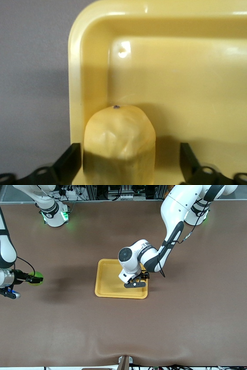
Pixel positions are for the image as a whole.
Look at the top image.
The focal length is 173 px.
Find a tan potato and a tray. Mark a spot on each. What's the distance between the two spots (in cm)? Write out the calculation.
Tan potato: at (118, 145), depth ≈ 12.8 cm
Tray: at (198, 69), depth ≈ 15.3 cm
Difference in the image plane ≈ 9.0 cm
Depth difference = 15.3 − 12.8 = 2.5 cm
Total distance = √(difference in the image plane² + depth difference²) = √(9.0² + 2.5²) = 9.3 cm
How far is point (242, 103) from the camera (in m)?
0.149
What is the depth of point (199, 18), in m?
0.124
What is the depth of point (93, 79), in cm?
16.3
